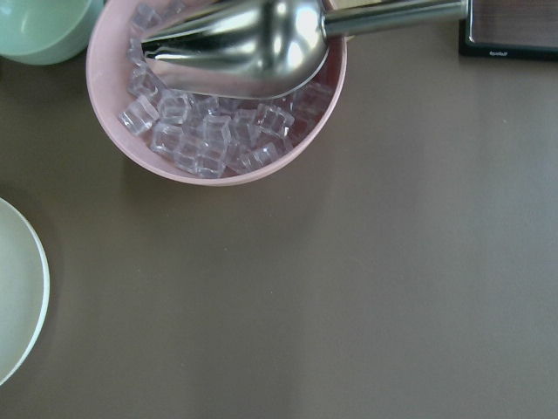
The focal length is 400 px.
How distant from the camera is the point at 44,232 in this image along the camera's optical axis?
39.3 cm

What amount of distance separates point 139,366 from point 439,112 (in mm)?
364

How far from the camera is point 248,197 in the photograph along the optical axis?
1.258 feet

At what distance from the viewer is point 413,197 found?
37.2 centimetres

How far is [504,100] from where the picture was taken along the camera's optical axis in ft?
1.252

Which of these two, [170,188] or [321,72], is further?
[170,188]

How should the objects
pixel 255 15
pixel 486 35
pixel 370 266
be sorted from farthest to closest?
pixel 486 35 → pixel 370 266 → pixel 255 15

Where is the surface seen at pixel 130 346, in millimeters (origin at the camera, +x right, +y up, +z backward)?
(-136, -126, -367)

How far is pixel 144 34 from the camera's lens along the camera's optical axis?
0.337 meters

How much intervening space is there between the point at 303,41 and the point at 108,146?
0.229 m

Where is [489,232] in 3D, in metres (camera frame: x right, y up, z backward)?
(0.188, -0.022, -0.361)

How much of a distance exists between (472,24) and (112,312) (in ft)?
1.445

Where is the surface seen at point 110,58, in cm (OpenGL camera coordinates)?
(-14.0, 12.3, -33.3)

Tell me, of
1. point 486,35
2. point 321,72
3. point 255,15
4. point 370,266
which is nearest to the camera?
point 255,15

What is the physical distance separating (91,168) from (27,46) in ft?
0.492

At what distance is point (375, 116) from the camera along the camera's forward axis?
389 mm

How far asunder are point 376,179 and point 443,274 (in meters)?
0.104

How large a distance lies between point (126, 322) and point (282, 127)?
22.7 cm

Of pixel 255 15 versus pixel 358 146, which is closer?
pixel 255 15

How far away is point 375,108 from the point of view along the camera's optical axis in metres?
0.390

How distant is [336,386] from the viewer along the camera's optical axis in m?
0.348

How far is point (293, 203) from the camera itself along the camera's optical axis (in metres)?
0.379

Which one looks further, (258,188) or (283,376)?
(258,188)
